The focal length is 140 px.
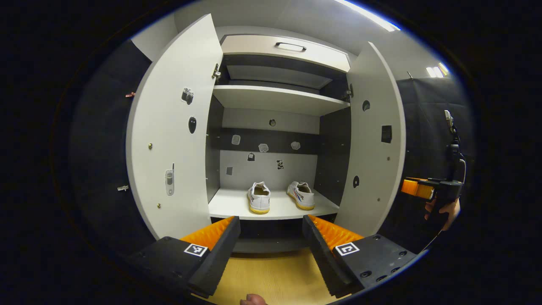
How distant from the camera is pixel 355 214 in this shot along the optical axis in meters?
0.332

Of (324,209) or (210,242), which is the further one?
(324,209)

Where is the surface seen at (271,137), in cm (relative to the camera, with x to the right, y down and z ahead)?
(0.4, -9.0, 65.1)

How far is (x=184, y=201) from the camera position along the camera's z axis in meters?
0.224

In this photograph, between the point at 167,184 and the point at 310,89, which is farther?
the point at 310,89

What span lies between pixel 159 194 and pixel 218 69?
418mm

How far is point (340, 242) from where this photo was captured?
7.5 cm

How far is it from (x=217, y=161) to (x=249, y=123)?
24.9cm

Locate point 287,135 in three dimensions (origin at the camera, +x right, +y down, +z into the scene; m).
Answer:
(0.082, -0.105, 0.664)

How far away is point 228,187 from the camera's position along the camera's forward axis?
0.635 meters

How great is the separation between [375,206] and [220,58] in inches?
27.26

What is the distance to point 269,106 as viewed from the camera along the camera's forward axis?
0.579 metres

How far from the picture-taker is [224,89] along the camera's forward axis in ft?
1.240

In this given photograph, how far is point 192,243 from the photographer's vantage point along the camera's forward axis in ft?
0.235

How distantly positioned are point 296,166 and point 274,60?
571 mm

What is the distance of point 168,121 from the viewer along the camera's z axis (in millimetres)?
162

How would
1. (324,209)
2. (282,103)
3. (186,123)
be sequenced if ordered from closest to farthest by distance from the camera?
(186,123)
(324,209)
(282,103)
